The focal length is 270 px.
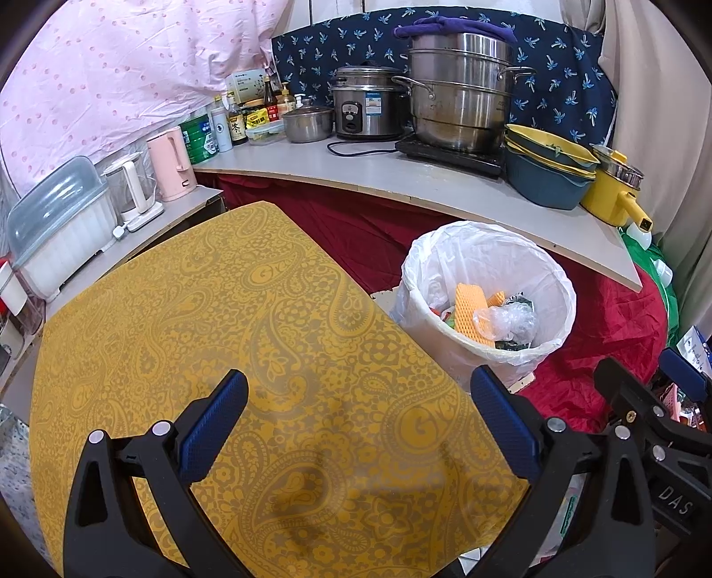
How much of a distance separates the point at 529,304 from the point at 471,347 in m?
0.211

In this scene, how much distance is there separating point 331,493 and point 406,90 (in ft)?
3.184

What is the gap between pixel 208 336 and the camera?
0.304 meters

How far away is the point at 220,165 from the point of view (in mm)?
768

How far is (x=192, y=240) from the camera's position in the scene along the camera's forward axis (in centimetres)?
47.5

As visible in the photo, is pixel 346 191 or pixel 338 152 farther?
pixel 338 152

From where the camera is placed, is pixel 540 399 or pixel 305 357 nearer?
pixel 305 357

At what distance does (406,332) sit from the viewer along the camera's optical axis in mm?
340

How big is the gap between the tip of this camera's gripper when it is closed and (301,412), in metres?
0.146

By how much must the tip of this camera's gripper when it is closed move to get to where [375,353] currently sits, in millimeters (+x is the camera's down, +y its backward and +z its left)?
(33, -153, -19)

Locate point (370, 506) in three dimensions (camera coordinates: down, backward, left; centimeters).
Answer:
(17.9, -17.3, -1.1)

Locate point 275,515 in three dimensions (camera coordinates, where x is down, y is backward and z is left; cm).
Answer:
(19.3, -16.5, 6.9)

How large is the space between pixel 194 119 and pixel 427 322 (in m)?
1.050

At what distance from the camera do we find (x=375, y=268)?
0.820m

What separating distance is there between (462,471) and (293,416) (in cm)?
16.4

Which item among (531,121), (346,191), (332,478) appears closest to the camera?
(332,478)

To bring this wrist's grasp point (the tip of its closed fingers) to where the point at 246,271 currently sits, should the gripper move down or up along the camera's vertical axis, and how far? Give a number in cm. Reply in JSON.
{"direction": "up", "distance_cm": 6.0}

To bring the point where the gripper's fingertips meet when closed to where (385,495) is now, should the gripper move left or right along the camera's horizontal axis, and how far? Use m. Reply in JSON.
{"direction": "right", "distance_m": 0.024}

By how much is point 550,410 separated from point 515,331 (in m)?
0.523

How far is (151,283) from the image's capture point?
0.389 meters

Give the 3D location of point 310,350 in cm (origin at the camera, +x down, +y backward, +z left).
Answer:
(6.7, -28.9, 5.0)

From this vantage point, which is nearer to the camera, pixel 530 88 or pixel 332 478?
pixel 332 478

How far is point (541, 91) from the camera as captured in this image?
1.861 ft

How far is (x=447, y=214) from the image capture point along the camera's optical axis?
0.495 metres

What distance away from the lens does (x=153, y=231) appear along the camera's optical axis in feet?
1.963

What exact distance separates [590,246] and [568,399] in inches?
19.49

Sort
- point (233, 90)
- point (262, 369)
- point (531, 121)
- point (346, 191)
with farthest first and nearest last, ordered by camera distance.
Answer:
point (233, 90)
point (531, 121)
point (346, 191)
point (262, 369)
